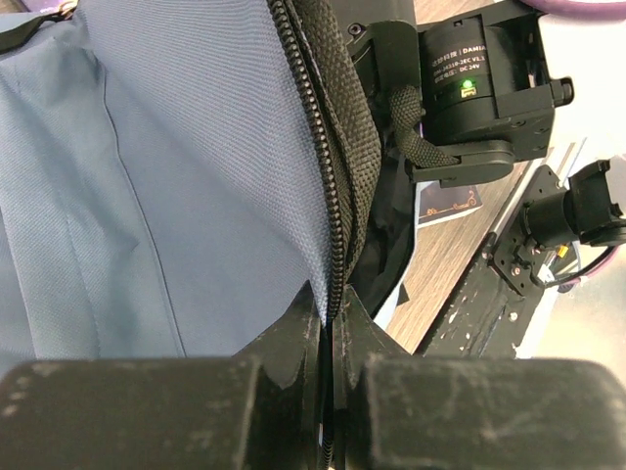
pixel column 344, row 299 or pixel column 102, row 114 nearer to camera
Pixel column 344, row 299, by the look of it.

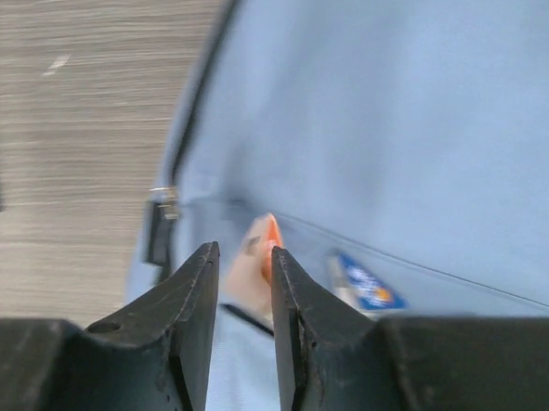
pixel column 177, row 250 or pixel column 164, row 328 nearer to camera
Pixel column 164, row 328, by the look of it.

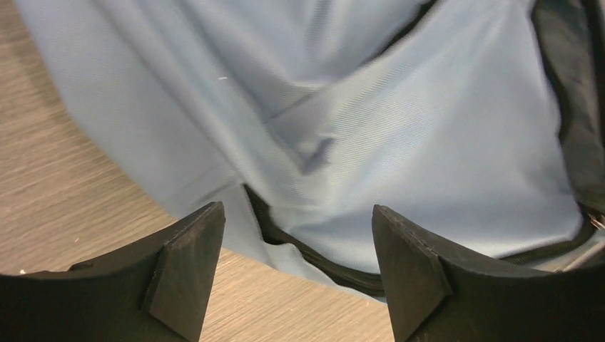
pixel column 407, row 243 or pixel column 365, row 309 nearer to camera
Pixel column 407, row 243, by the look of it.

